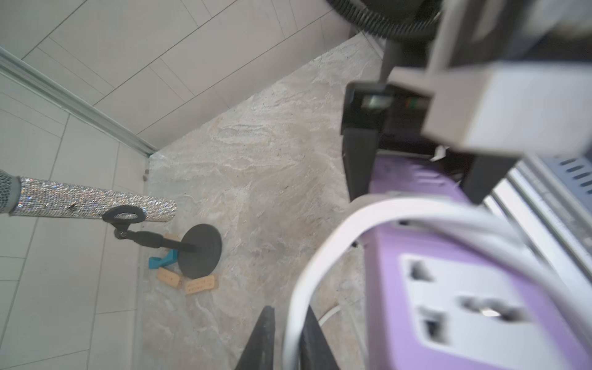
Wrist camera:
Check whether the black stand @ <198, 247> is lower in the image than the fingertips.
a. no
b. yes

a.

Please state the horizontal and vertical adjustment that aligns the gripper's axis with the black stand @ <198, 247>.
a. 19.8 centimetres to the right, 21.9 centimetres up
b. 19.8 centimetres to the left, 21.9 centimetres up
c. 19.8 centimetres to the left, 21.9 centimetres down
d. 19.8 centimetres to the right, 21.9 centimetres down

c.

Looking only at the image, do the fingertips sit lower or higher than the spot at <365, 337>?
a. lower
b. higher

b.

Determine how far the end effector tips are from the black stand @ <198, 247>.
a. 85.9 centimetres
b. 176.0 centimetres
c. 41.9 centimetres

c.

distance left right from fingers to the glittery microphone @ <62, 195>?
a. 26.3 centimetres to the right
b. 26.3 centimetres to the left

b.

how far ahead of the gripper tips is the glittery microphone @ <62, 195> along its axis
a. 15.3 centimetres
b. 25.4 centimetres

a.

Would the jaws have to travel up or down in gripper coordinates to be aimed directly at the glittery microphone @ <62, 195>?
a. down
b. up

a.

